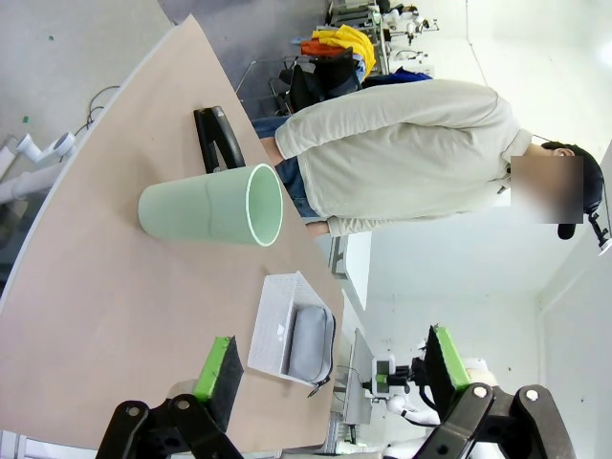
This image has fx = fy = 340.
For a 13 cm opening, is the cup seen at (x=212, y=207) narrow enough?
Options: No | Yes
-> Yes
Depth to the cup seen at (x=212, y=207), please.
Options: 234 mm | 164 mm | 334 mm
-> 334 mm
